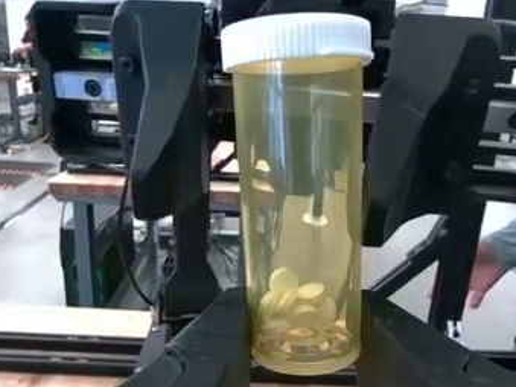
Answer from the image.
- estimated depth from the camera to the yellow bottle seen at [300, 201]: 4 in
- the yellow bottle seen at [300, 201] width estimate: 1 in
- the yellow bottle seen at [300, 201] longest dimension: 3 in
